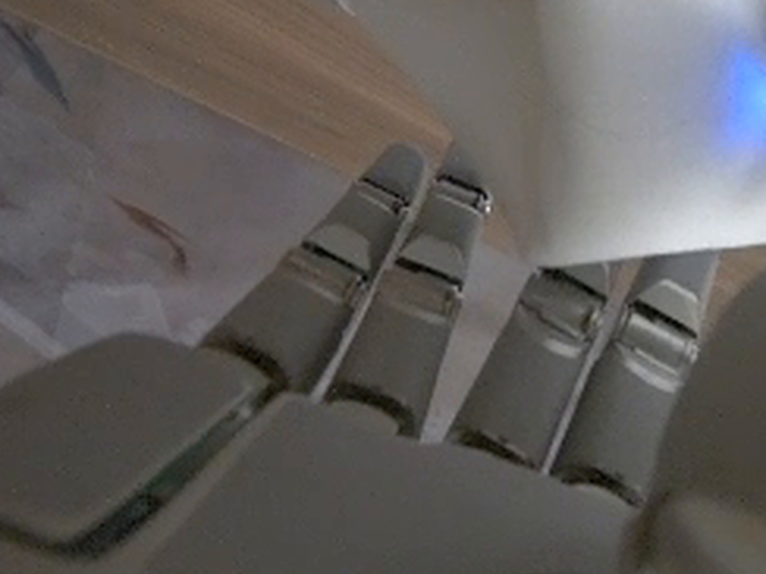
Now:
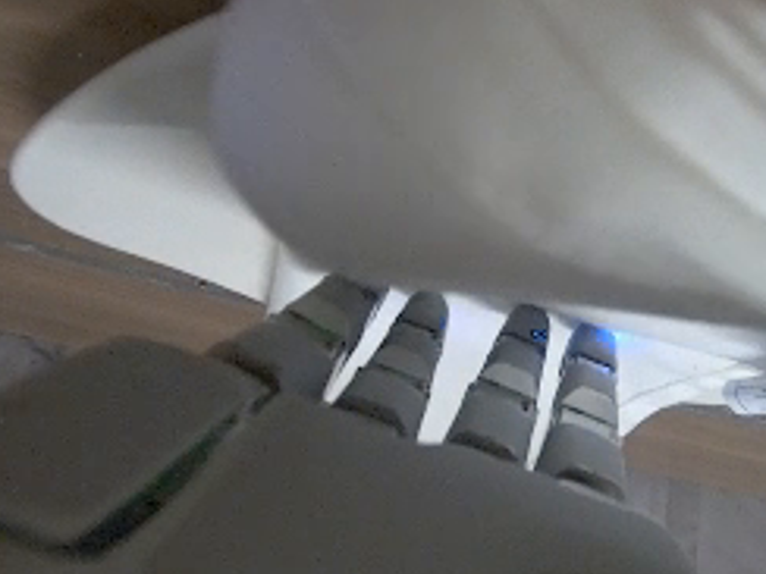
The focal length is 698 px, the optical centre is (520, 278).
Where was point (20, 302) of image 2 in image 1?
out of view
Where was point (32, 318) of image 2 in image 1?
out of view
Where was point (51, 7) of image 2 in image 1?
out of view
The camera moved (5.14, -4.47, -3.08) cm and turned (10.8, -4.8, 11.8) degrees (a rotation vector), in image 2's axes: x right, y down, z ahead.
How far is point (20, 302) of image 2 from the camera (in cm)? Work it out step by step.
In image 1: out of view, so can't triangulate
Estimated depth ≈ 39.9 cm
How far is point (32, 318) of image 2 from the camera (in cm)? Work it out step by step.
In image 1: out of view, so can't triangulate
Estimated depth ≈ 43.7 cm
